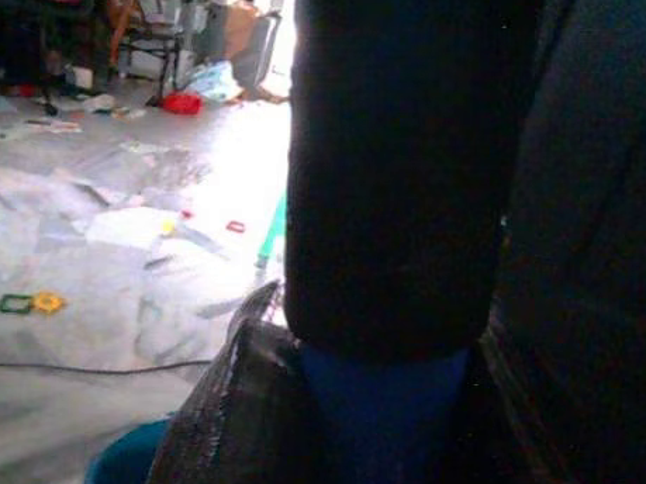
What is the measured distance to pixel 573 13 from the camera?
2.012 ft

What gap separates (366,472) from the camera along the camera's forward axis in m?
0.071

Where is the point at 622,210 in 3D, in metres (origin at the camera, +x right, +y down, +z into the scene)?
(0.334, -0.035, 0.647)

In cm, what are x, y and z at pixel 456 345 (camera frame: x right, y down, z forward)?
(1.5, 1.2, 6.5)

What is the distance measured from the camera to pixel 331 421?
0.069 meters

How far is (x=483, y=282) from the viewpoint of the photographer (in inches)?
2.55

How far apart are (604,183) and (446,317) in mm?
659

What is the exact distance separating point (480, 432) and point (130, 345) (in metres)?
1.348

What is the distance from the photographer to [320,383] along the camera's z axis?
68mm

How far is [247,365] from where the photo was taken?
67 mm

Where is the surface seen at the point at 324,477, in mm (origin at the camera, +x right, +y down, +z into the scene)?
(0, 30, 72)

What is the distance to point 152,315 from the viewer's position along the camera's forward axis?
4.690ft

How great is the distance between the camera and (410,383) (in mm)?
65

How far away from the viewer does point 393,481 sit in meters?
0.072
